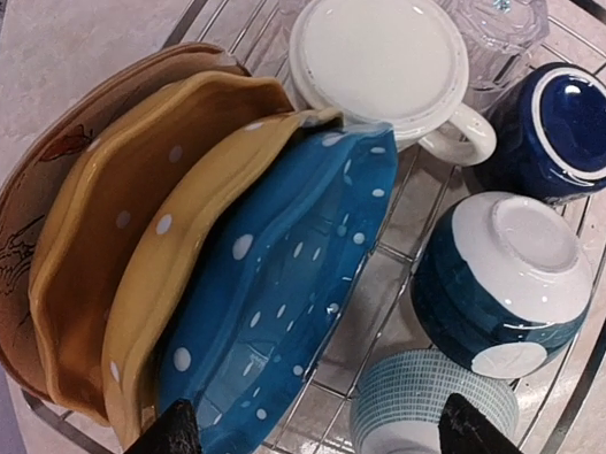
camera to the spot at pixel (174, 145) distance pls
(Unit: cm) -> about 15.7 cm
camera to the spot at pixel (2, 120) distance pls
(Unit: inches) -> about 12.7 in
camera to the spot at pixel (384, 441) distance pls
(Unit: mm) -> about 202 mm
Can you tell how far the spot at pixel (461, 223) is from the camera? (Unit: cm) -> about 20.7 cm
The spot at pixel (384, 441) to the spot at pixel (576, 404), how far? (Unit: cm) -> about 22.1 cm
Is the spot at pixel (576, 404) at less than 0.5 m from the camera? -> yes
